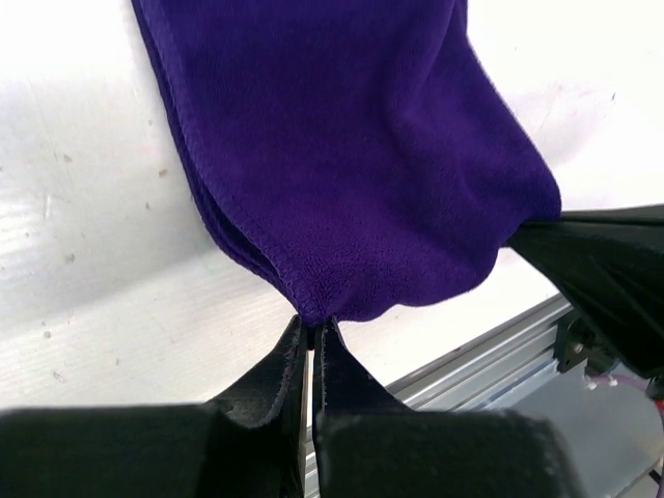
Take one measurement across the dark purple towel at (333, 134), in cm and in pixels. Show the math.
Actual size ≈ 14.7 cm
Edge pixels: (190, 182), (489, 83)
Apparent size = √((489 − 190)² + (182 − 83)²) = 315 px
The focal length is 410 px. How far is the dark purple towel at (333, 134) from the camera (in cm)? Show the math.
Distance = focal length × actual size / apparent size = 410 × 14.7 / 315 = 19.1 cm
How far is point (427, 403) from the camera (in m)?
0.325
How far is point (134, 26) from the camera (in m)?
0.142
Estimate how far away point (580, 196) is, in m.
0.316
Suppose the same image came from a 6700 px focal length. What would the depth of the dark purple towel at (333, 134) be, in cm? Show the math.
Distance = focal length × actual size / apparent size = 6700 × 14.7 / 315 = 312.7 cm
